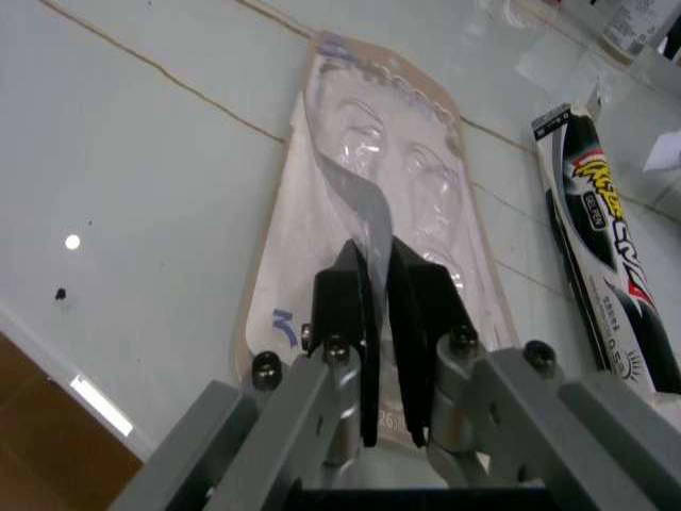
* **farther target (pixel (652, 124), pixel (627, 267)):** pixel (652, 124)
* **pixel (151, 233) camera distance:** 5.1 in
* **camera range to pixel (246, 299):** 5.0 in
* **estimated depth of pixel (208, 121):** 6.6 in
